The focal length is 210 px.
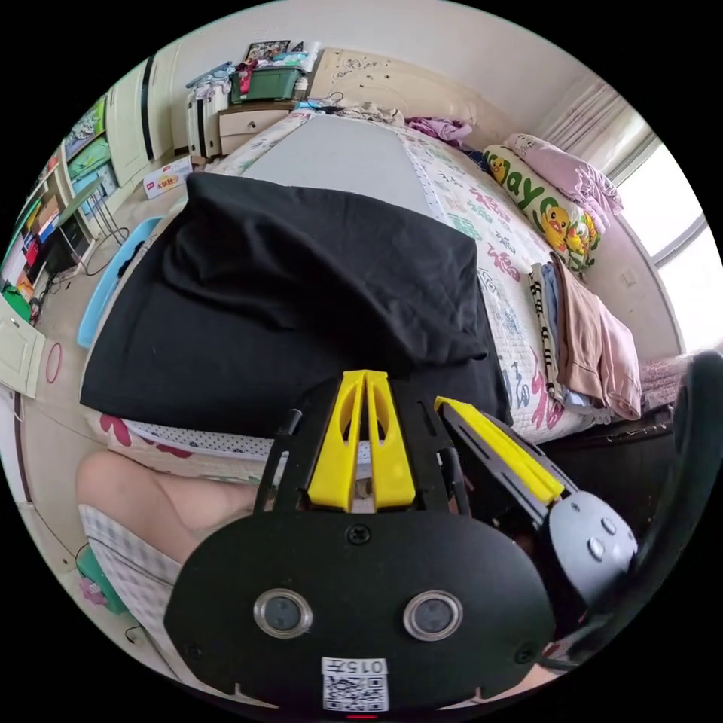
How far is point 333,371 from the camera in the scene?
0.212 meters

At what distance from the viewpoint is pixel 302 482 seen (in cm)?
6.4

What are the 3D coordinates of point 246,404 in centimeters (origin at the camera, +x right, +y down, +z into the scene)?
(-11.2, 3.4, 18.2)

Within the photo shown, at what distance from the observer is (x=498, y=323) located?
34.3 cm

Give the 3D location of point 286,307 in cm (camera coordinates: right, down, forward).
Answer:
(-7.9, -6.2, 20.4)

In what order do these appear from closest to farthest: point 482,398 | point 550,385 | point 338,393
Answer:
point 338,393, point 482,398, point 550,385

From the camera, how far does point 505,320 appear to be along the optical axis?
355mm

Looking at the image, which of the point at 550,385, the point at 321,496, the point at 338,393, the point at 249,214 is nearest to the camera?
the point at 321,496

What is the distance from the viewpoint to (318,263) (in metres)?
0.188

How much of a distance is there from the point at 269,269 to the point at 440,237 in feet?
0.955

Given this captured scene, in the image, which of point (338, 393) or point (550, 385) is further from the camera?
point (550, 385)

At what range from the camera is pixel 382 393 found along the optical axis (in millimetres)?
104

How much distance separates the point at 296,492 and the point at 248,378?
0.158 m

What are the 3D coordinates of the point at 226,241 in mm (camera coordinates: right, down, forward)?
(-151, -139, 178)

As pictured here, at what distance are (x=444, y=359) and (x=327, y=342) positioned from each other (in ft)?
0.412

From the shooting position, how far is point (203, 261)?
18.2 cm

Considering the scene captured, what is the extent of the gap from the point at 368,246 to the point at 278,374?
0.212 meters

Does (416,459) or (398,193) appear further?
(398,193)

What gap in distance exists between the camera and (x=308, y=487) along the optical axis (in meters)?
0.063

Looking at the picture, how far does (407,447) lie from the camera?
77mm

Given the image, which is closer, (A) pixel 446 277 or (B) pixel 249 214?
(B) pixel 249 214

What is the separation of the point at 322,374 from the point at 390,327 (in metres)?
0.081

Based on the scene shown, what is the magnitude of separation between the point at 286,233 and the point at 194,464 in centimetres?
28.4
